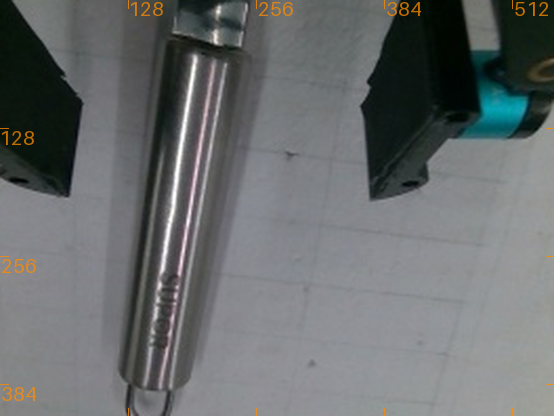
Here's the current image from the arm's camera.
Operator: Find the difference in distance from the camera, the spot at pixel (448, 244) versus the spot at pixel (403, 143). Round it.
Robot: 0.06 m
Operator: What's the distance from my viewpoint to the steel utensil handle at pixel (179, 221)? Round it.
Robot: 0.12 m
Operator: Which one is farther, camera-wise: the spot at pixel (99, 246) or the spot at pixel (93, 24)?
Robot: The spot at pixel (99, 246)
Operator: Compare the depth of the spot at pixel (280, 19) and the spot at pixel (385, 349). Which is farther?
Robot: The spot at pixel (385, 349)
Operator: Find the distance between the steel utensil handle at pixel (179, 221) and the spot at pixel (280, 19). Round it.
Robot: 0.06 m
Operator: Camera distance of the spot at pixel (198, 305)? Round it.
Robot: 0.13 m
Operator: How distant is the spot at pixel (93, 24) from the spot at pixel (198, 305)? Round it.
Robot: 0.08 m
